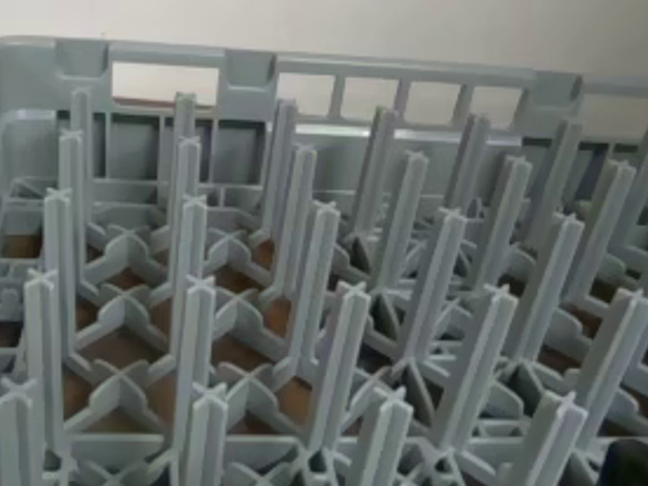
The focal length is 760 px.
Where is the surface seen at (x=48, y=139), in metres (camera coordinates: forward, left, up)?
(0.426, 0.161, 0.060)

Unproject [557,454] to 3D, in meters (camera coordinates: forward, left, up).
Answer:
(0.253, -0.071, -0.065)

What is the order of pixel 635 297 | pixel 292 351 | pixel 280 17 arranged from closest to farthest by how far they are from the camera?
1. pixel 635 297
2. pixel 292 351
3. pixel 280 17

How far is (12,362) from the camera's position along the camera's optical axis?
0.32m

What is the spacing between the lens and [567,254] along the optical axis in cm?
36.4

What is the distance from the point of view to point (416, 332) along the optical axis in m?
0.36

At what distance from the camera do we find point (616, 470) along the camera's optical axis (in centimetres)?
9.8

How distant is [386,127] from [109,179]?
0.544ft

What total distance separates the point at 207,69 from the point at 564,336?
0.26 meters

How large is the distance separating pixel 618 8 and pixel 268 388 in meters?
0.47

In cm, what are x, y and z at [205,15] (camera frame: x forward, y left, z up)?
(57.8, 9.3, 17.8)

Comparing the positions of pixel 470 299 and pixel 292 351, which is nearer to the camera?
pixel 292 351

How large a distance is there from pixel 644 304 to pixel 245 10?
0.39 metres

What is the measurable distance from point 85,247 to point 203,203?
0.338 ft

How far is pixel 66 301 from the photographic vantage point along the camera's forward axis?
0.32 metres

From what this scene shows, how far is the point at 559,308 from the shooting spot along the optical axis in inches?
16.52

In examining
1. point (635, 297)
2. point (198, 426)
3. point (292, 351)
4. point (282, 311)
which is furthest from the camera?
point (282, 311)

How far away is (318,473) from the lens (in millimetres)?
298

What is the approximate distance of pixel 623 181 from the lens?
0.42 meters

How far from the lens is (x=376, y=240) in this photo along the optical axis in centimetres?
44.9

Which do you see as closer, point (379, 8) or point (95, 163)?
point (95, 163)

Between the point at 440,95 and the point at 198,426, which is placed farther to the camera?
the point at 440,95

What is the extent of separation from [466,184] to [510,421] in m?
0.16
